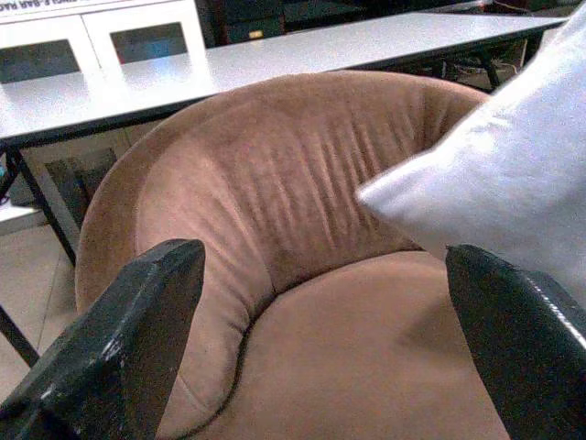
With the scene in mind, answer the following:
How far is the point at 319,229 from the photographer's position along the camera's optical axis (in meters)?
0.697

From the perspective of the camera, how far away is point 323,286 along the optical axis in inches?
28.02

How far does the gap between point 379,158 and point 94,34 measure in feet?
3.121

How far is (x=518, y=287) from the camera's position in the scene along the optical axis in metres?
0.075

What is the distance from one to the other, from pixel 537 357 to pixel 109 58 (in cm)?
134.7

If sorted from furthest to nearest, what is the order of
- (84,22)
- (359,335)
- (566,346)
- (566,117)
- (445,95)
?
(84,22)
(445,95)
(359,335)
(566,117)
(566,346)

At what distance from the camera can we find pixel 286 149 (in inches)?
26.05

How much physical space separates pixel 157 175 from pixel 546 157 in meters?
0.466

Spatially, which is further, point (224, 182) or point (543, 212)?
point (224, 182)

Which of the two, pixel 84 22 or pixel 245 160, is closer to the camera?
pixel 245 160

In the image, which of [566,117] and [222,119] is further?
[222,119]

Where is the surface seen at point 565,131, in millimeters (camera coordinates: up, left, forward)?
(60, -180, 249)

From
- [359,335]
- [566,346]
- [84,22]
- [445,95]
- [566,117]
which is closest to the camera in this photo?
[566,346]

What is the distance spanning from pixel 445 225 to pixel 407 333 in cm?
34.9

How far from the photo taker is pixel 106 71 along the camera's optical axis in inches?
41.35

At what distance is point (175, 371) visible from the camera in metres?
0.085

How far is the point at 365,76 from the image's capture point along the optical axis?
2.391 feet

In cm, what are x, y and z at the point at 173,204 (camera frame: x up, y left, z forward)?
(2.2, 17.4, 52.4)

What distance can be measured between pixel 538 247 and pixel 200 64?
0.917 m

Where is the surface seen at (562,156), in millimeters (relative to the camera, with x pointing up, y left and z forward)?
(43, -178, 250)

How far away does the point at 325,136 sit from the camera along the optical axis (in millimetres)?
688

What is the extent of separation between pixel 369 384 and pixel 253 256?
0.268 metres

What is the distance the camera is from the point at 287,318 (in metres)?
0.656
